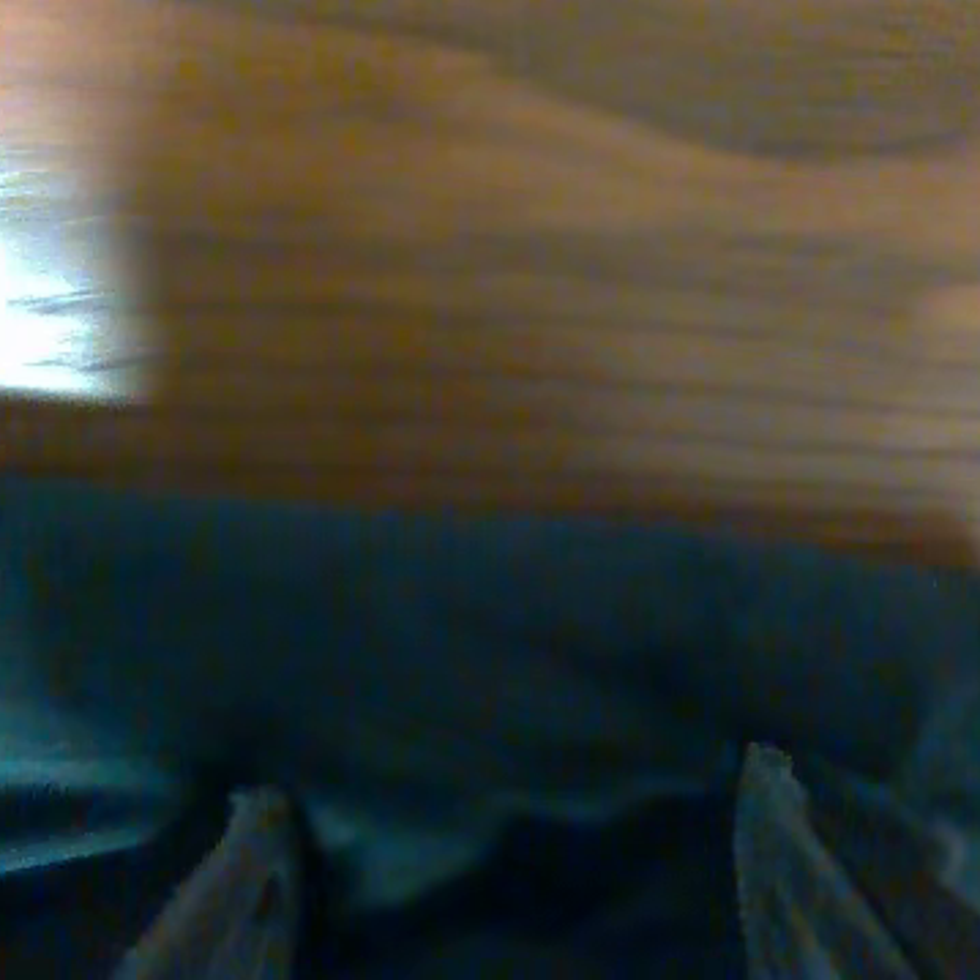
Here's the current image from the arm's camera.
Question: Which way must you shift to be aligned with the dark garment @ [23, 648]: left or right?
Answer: left

